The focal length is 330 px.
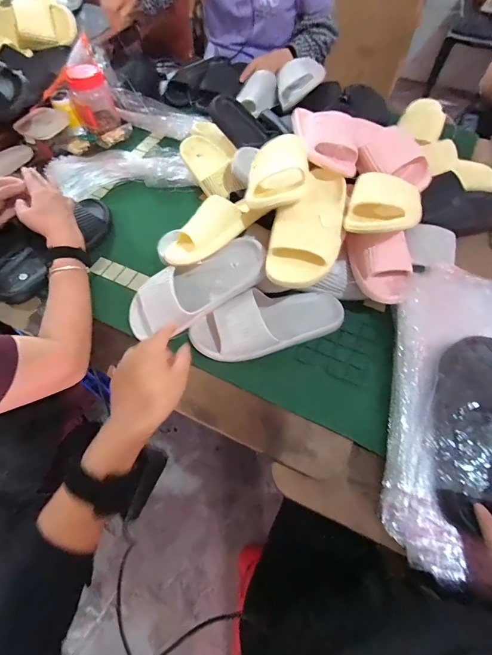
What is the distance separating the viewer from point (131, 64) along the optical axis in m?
0.840

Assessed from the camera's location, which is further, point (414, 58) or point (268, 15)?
point (414, 58)

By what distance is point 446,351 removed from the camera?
1.598 feet

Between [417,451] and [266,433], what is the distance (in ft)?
0.677

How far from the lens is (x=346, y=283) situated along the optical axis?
57.7 centimetres

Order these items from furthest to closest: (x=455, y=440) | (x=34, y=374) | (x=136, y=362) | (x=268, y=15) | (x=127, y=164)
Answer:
(x=268, y=15) → (x=127, y=164) → (x=34, y=374) → (x=455, y=440) → (x=136, y=362)

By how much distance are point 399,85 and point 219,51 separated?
1.583m

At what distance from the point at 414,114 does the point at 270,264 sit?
607mm

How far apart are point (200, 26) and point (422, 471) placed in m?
1.374

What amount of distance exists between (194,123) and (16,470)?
2.663 feet

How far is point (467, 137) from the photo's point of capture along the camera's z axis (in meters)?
0.767

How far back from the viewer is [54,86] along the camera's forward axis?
0.768 meters

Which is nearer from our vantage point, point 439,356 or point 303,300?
point 439,356

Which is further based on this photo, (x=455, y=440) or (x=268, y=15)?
(x=268, y=15)

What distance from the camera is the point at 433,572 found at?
41.5cm

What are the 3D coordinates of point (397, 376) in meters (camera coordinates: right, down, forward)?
(0.231, 0.074, 0.508)

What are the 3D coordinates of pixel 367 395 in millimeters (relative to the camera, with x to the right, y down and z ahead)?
(188, 105, 514)

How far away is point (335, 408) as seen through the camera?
516 mm

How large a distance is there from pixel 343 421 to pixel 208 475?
25.25 inches

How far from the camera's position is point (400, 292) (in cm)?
53.2

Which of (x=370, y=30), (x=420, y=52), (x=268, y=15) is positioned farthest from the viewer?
(x=420, y=52)

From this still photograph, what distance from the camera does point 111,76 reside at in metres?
0.842

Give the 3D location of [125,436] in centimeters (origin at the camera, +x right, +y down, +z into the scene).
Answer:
(-10.8, 9.8, 29.8)
